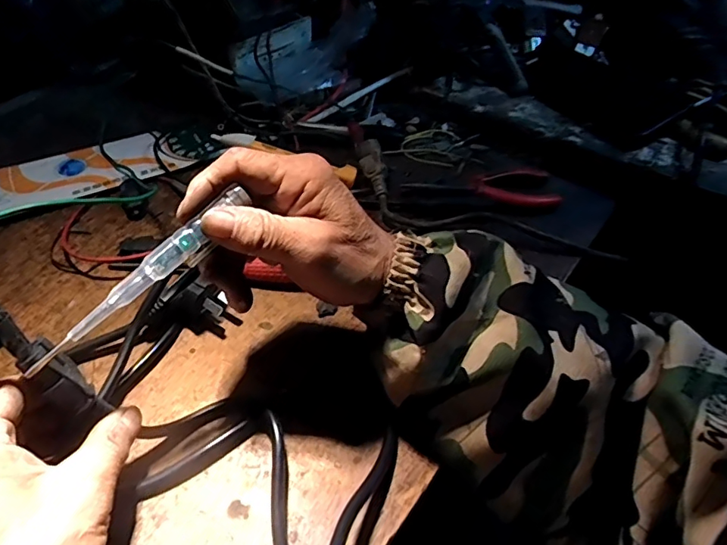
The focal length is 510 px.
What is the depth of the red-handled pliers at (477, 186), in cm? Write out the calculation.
Edge pixels: (402, 185), (545, 184)
Actual span across the view ~ 13.8 cm
Span in the image = sqrt((545 - 402)**2 + (185 - 184)**2) = 143 px
Depth = focal length * actual span / span in the image = 510 * 13.8 / 143 = 49.2 cm
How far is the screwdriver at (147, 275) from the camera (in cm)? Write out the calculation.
Edge pixels: (27, 378), (247, 194)
Actual span across the view ~ 15.3 cm
Span in the image = sqrt((247 - 27)**2 + (378 - 194)**2) = 287 px
Depth = focal length * actual span / span in the image = 510 * 15.3 / 287 = 27.2 cm
